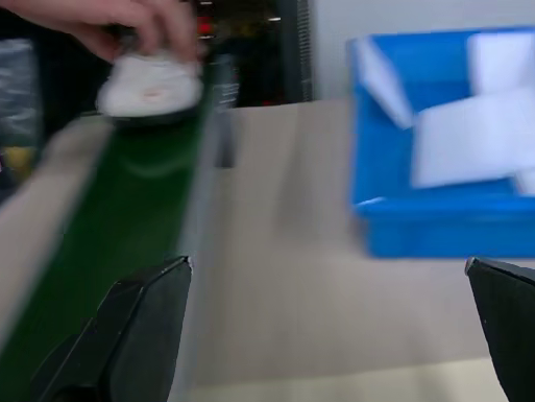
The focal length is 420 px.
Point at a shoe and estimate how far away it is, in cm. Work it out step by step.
Position in the image: (152, 84)
Edge pixels: (102, 86), (200, 80)
Size in the image = sqrt((200 - 102)**2 + (86 - 80)**2) = 98 px
Actual size ~ 7.5 cm
Depth = focal length * actual size / size in the image = 420 * 7.5 / 98 = 32.1 cm
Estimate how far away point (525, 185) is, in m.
0.339
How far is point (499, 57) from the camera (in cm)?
46.4
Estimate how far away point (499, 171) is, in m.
0.350
